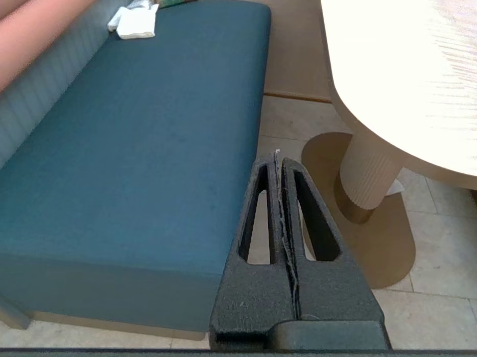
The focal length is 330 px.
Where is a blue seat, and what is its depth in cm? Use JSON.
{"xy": [94, 231], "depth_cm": 60.7}
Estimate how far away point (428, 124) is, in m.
0.400
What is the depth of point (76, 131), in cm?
77.7
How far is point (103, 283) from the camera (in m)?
0.645
